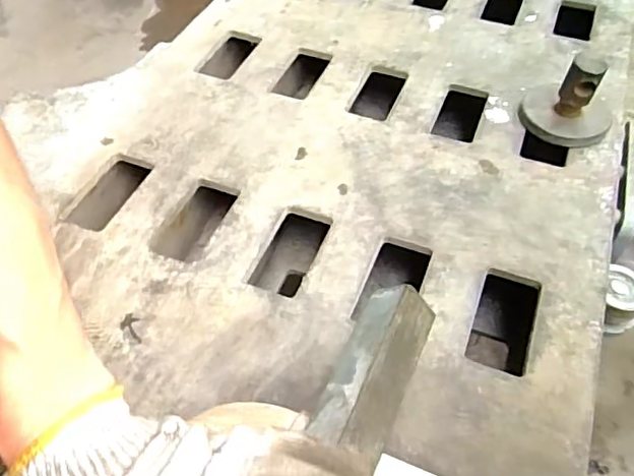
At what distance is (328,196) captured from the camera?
2.133 feet

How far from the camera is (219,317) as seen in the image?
1.811 ft

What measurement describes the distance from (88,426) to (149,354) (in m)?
0.21

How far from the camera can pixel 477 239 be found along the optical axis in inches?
24.11

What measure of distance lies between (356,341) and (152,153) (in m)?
0.38

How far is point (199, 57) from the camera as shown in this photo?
81.5 cm

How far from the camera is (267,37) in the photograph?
2.786 feet

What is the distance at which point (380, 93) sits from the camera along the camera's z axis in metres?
0.92

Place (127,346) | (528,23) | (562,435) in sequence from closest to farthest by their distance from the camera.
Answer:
(562,435), (127,346), (528,23)

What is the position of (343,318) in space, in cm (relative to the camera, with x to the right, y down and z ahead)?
(2.5, 7.5, 55.4)

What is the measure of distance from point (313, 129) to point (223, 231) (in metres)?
0.19

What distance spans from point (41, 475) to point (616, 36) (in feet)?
2.94

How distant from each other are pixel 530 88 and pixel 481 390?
0.44m

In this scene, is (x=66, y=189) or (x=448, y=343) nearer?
(x=448, y=343)

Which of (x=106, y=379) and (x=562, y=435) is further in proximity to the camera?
(x=562, y=435)

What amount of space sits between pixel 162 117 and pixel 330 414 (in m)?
0.47

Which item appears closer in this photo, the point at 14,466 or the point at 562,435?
the point at 14,466

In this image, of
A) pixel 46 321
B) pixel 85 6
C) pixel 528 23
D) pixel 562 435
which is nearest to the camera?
pixel 46 321

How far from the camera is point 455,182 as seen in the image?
66.8cm

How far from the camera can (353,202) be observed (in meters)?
0.65

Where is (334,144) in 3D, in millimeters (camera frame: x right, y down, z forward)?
(21, -110, 705)

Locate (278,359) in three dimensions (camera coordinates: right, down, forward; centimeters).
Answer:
(-3.3, 10.6, 52.3)

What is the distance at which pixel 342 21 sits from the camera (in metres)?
0.88
